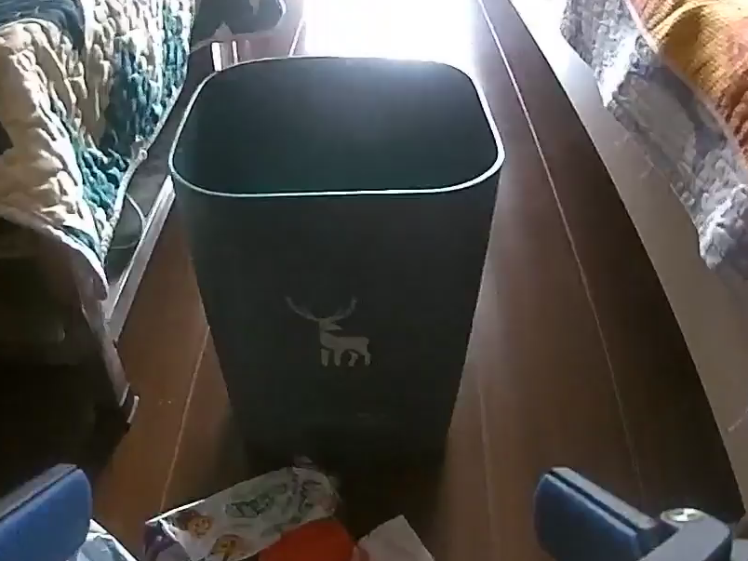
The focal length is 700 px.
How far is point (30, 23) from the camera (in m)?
0.40
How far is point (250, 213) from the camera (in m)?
0.43
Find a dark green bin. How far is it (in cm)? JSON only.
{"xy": [385, 150], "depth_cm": 58.5}
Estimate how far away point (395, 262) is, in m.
0.46
